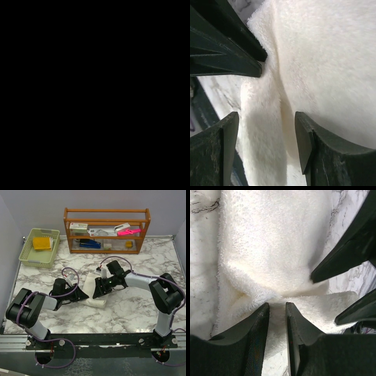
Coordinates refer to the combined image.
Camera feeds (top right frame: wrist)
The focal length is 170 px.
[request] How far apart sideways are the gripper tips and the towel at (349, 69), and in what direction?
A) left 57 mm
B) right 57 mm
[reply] B
